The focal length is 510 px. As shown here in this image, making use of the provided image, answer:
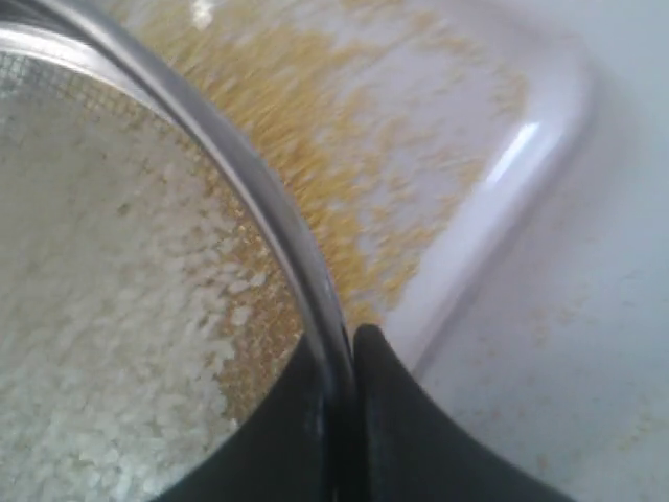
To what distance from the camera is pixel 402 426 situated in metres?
0.075

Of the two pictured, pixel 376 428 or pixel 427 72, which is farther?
pixel 427 72

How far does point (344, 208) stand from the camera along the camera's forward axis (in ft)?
0.609

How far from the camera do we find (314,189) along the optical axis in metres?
0.187

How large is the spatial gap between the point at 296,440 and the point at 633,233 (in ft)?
0.485

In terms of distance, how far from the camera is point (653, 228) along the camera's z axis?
172mm

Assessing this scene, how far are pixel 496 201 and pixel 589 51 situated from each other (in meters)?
0.054

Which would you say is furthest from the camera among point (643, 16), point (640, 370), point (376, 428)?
point (640, 370)

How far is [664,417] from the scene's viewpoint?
18.2cm

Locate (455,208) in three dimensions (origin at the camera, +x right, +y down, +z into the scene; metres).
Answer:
(0.043, -0.007, 0.180)

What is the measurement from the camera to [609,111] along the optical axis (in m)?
0.167

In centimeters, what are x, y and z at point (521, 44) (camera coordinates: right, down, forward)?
(6.0, -6.0, 16.7)

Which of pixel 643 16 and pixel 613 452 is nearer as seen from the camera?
pixel 643 16

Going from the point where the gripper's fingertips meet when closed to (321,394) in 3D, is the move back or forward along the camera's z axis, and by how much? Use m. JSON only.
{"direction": "back", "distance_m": 0.033}

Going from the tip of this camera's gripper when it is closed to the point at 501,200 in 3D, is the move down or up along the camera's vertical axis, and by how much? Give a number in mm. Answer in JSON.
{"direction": "up", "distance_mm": 44}

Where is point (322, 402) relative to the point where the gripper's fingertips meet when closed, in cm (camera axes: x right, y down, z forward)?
(-0.3, -0.5, -3.5)

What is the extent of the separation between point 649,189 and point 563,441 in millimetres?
95

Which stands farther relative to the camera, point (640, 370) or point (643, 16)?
point (640, 370)

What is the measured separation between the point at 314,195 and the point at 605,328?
112 millimetres

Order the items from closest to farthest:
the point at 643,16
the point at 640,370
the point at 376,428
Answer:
the point at 376,428 < the point at 643,16 < the point at 640,370

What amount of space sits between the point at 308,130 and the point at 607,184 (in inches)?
4.02

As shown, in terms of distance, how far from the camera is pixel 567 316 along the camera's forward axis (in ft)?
0.597

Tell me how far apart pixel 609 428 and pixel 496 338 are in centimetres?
5.1

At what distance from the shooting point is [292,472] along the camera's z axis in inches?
2.56

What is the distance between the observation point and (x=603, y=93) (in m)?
0.166

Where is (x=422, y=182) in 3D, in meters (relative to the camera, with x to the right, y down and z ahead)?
(0.032, -0.017, 0.181)

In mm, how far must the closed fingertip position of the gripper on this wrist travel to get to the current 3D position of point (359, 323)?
71
